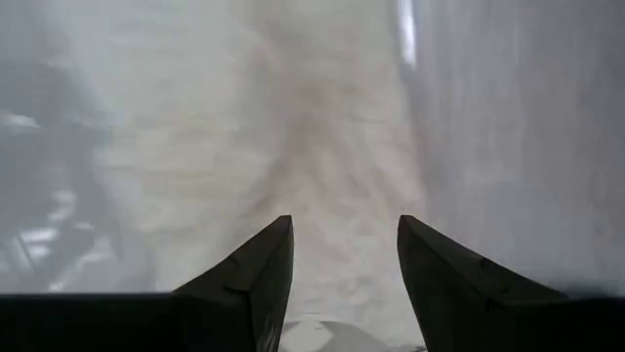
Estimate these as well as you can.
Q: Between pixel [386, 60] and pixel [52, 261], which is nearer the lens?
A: pixel [386, 60]
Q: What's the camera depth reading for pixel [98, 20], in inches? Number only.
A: 8.9
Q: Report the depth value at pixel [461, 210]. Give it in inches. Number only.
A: 10.1
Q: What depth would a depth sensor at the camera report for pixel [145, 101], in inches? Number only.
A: 9.6
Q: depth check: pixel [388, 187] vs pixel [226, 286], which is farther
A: pixel [388, 187]
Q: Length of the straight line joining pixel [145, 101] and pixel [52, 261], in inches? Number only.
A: 7.7
